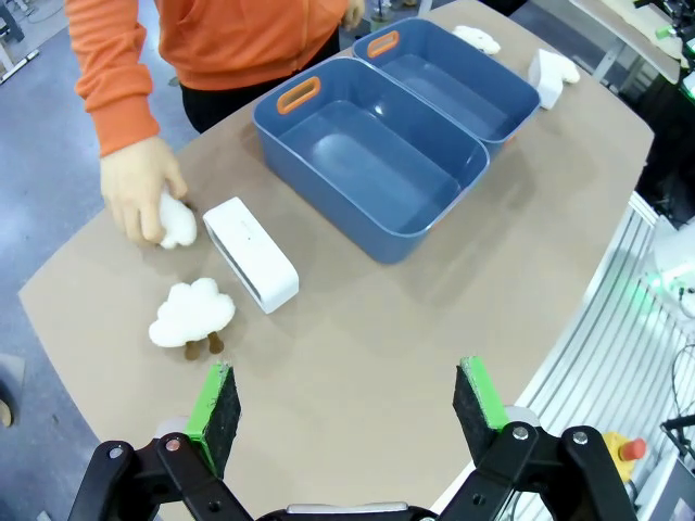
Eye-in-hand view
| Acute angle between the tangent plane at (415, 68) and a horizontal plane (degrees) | 5 |
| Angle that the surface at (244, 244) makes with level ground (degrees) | 0 |
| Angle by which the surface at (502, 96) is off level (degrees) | 86 |
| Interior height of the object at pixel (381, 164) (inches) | 3.3 |
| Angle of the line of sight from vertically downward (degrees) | 24 |
